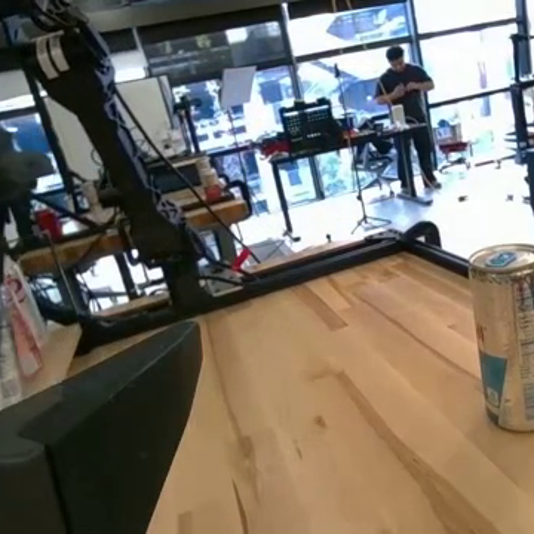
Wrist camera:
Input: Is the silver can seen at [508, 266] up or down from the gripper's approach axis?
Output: down
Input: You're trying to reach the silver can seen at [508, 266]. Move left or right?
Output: right
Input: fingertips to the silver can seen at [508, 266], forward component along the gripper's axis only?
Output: around 0.21 metres
